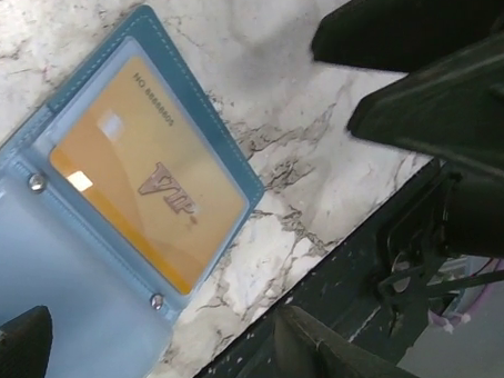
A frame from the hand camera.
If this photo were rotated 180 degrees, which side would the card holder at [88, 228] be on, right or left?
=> Right.
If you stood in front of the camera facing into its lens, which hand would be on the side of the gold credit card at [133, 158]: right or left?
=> Right.
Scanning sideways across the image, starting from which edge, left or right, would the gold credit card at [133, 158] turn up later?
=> Right.
